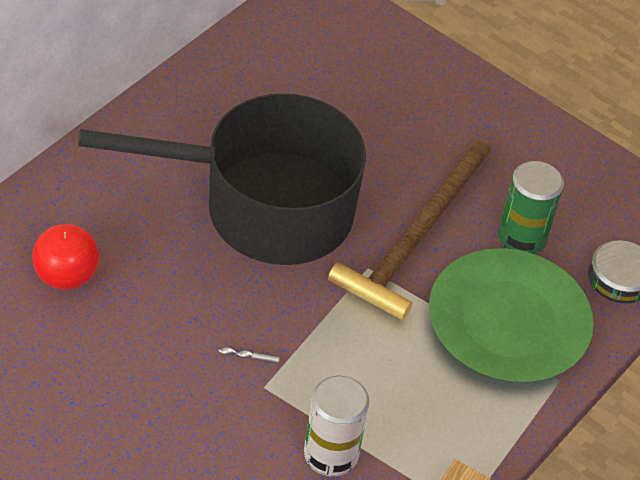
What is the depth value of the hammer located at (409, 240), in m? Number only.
2.29

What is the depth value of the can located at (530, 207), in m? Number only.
2.25

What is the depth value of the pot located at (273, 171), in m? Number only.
2.38

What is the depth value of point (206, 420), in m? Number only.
2.12

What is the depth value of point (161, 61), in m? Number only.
2.49

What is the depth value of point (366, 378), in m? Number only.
2.18

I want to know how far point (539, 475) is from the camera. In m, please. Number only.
2.92

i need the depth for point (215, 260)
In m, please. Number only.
2.28

